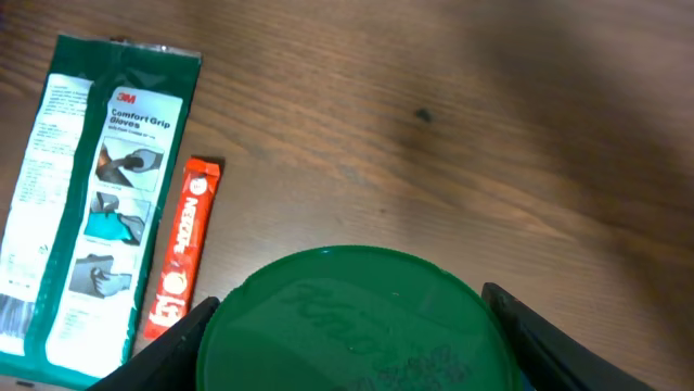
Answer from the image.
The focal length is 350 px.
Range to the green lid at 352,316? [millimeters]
74
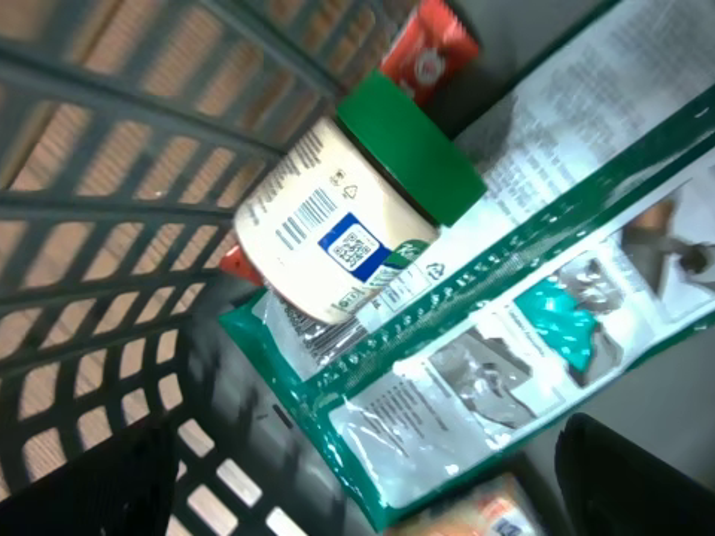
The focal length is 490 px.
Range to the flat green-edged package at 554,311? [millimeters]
212
